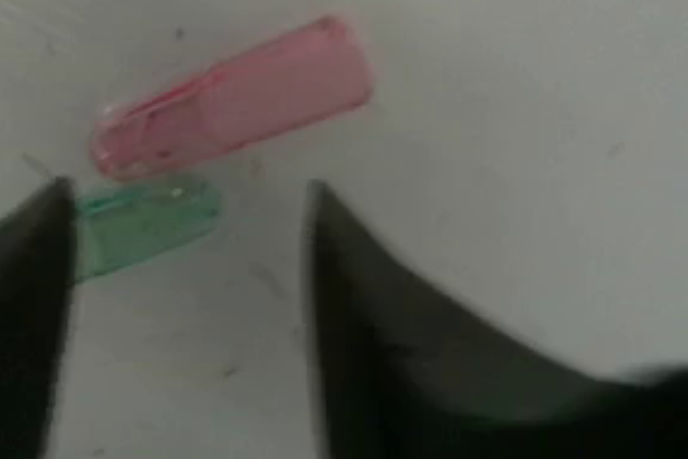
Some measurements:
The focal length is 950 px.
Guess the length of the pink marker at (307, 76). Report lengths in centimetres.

About 8.5 cm

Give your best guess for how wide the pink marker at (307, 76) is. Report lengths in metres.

About 0.024 m

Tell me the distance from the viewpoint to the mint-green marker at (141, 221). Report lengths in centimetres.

About 28.7 cm

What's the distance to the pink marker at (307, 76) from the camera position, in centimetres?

About 27.3 cm

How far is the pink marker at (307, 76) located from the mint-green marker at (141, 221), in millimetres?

About 67 mm

